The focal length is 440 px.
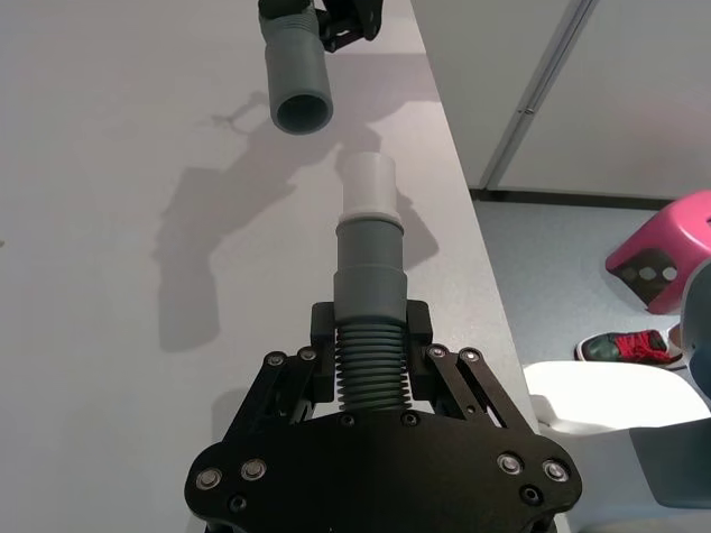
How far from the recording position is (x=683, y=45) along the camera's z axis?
1128 millimetres

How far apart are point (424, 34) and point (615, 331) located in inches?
40.85

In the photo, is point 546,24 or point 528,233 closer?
point 546,24

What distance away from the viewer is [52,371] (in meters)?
0.208

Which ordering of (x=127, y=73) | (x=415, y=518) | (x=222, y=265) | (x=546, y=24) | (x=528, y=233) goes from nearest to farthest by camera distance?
(x=415, y=518) → (x=222, y=265) → (x=127, y=73) → (x=546, y=24) → (x=528, y=233)

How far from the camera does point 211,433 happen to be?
0.695ft

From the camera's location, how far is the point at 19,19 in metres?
0.385

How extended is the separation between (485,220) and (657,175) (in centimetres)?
64.5

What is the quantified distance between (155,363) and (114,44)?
0.326 meters

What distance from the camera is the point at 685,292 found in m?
0.484

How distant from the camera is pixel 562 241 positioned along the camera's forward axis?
5.040 feet

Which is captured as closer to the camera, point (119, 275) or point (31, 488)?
point (31, 488)

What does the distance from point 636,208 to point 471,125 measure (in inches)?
34.86

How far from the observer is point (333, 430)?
0.402 feet

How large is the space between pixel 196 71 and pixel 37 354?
28.6cm

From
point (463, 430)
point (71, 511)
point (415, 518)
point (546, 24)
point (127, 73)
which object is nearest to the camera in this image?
point (415, 518)

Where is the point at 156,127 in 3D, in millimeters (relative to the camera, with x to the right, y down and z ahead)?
(-154, -108, 340)

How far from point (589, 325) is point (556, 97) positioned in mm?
687

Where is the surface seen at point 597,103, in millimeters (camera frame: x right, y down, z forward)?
(697, -469, 1265)

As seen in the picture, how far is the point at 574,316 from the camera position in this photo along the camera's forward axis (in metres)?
1.364

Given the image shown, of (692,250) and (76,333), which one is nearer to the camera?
(76,333)

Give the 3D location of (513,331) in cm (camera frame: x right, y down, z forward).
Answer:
(46.2, 19.1, 129.3)

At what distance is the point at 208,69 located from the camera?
15.77 inches
